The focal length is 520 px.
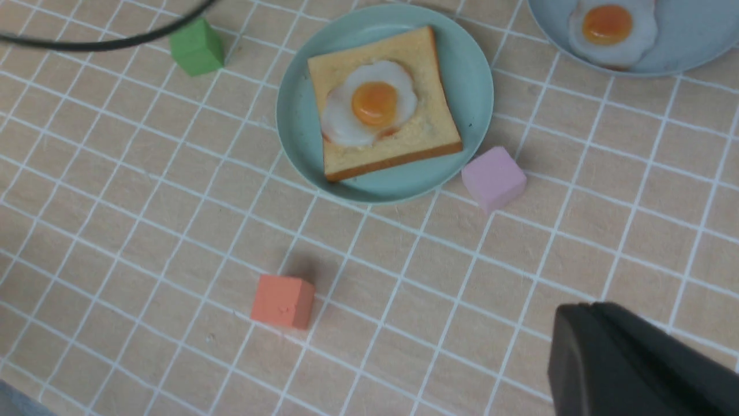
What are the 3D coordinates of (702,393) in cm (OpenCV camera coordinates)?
(4.9, 2.7, 8.1)

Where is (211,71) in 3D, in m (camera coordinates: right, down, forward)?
(-0.166, -0.144, 0.516)

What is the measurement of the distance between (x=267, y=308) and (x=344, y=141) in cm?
14.8

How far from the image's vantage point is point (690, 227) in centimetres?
39.5

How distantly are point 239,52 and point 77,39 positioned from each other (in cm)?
19.2

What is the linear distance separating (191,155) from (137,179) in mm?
57

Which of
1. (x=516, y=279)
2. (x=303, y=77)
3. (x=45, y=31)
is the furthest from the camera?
(x=45, y=31)

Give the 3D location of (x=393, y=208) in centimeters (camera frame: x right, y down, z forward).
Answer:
(1.1, -0.7, 44.2)

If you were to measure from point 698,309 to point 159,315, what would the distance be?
425 mm

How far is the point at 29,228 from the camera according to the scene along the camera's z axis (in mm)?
500

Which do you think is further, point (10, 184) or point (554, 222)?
point (10, 184)

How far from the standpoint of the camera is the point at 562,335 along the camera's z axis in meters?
0.099

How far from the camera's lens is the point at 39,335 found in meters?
0.467

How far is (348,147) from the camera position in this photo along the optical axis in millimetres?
434

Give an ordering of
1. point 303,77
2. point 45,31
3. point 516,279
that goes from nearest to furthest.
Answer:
point 516,279
point 303,77
point 45,31

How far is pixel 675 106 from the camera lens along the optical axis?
424mm

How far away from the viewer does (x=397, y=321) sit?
1.360 ft

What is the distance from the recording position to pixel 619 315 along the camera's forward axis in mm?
101

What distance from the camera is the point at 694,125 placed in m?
0.417

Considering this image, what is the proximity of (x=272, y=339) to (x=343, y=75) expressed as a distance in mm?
231

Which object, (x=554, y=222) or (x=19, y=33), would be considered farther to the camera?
(x=19, y=33)

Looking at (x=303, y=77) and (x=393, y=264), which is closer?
(x=393, y=264)

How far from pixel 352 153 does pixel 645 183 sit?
233 mm
